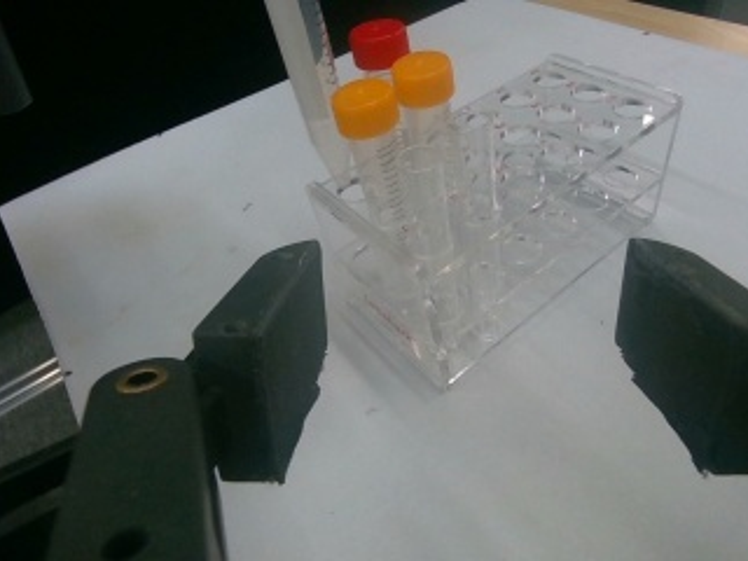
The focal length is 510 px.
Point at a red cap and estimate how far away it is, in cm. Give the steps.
Pixel: (379, 40)
Edges: (349, 44), (407, 44)
Size in pixels = 407 - 349 = 58 px
True size ≈ 2.0 cm
Depth = focal length * true size / size in pixels = 510 * 2.0 / 58 = 17.6 cm
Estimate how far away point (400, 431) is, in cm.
21.2
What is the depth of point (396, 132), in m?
0.17
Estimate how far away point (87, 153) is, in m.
0.94
